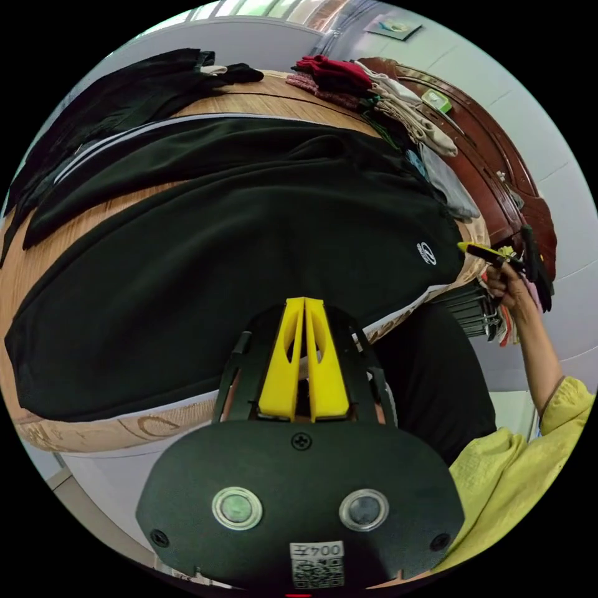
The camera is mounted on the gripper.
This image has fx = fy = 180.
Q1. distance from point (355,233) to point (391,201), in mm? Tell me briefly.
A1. The Euclidean distance from point (355,233) to point (391,201) measures 173 mm.

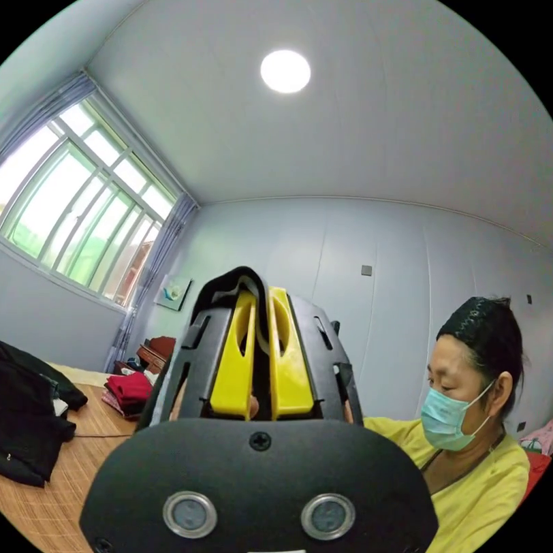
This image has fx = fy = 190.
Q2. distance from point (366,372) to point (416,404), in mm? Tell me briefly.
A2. The Euclidean distance from point (366,372) to point (416,404) measures 611 mm.

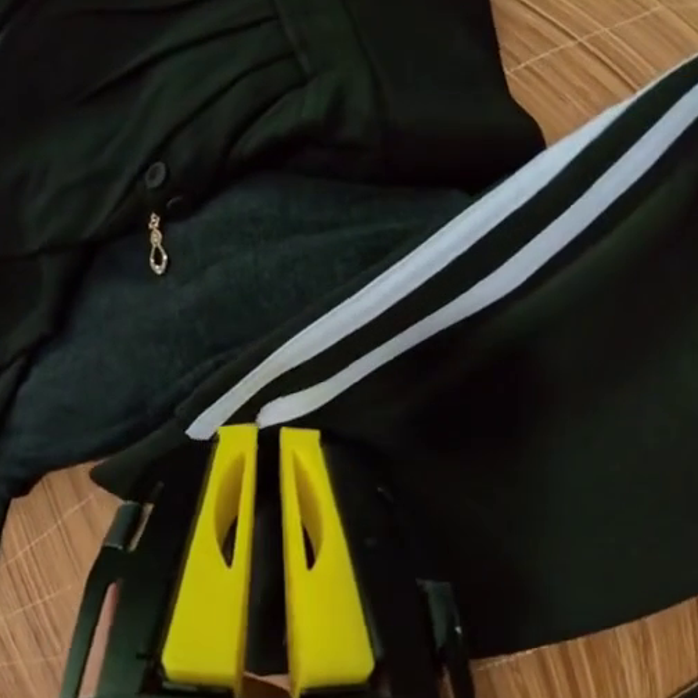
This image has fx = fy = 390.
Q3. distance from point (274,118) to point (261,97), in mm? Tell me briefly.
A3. The Euclidean distance from point (274,118) to point (261,97) measures 14 mm.

